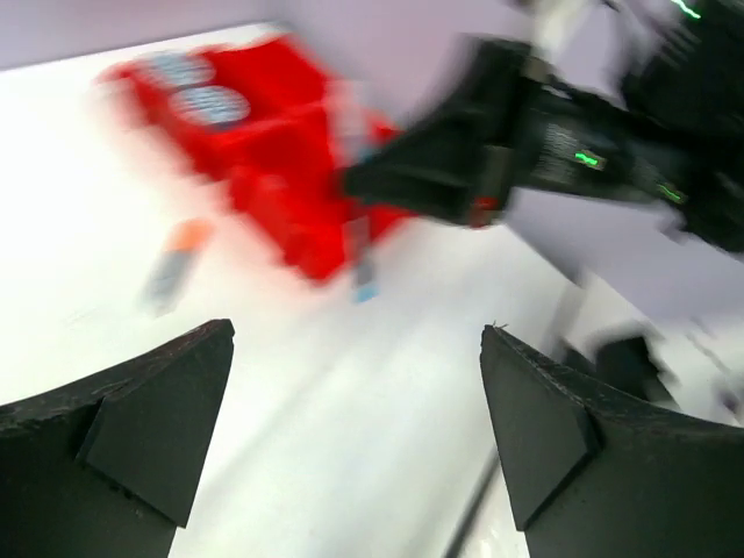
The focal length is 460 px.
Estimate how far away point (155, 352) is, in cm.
11.1
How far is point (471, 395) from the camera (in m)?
0.52
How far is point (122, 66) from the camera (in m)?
0.50
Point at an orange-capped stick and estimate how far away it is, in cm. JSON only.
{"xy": [187, 241], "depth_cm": 48.4}
